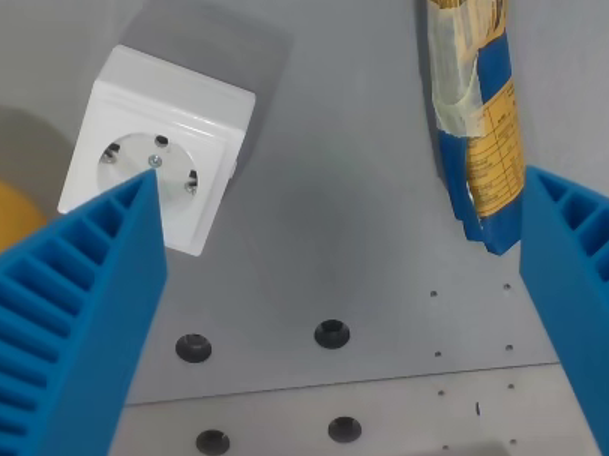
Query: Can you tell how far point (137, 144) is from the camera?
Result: approx. 37.5 centimeters
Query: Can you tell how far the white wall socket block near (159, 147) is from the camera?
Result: approx. 37.5 centimeters
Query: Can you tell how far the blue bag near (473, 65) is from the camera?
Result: approx. 35.8 centimeters
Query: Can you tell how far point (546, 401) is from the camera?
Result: approx. 47.8 centimeters
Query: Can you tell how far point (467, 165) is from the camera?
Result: approx. 37.8 centimeters
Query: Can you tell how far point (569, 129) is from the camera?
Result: approx. 40.5 centimeters
